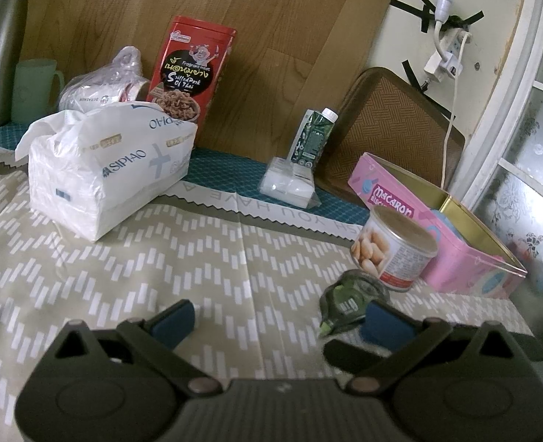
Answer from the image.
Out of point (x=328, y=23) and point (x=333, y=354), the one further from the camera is point (x=328, y=23).
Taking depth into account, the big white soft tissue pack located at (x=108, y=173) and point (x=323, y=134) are 359mm apart.
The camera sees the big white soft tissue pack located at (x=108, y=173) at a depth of 155mm.
